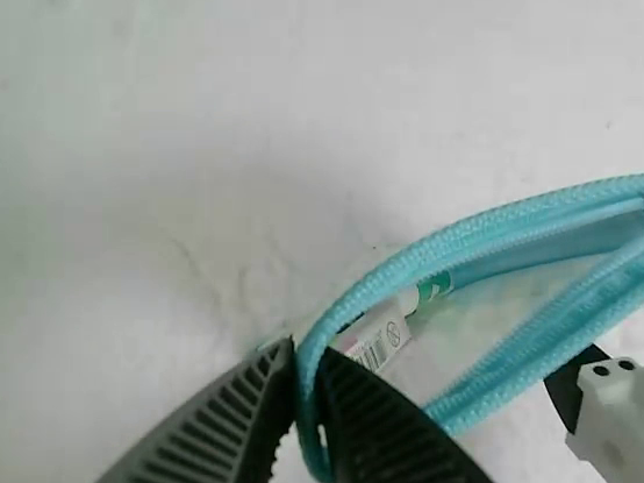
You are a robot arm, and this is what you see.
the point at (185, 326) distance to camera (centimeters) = 30.8
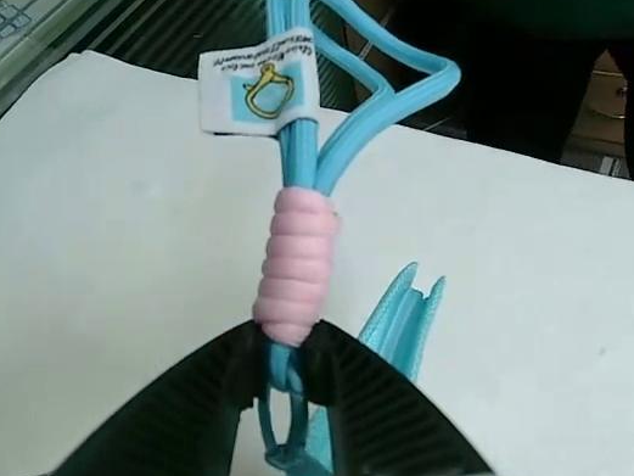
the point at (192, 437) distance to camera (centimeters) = 9.2
